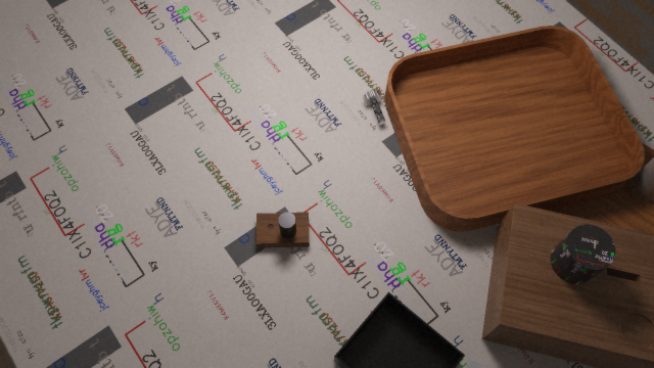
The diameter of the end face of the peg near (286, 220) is 2.0 centimetres.
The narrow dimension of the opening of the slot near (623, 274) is 0.8 centimetres.
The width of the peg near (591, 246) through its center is 4.8 centimetres.
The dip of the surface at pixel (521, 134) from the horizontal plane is 0°.
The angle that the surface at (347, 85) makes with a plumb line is 90°.
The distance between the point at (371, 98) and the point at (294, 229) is 21.7 centimetres.
